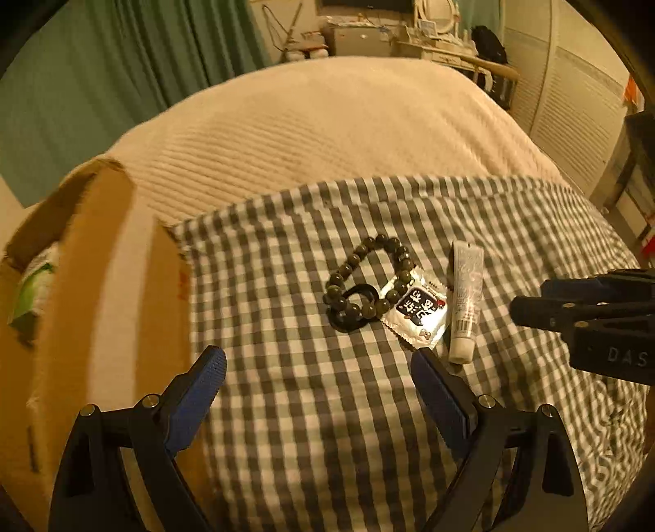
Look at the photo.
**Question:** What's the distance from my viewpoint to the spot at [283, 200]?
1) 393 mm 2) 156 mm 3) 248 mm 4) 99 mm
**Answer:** 3

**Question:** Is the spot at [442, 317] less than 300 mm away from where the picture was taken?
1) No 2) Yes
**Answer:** 2

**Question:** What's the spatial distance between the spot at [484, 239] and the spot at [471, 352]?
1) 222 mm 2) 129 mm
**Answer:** 2

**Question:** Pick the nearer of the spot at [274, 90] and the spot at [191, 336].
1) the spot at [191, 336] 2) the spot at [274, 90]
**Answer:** 1

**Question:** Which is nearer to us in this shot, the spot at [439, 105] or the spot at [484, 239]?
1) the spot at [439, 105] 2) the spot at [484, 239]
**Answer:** 2

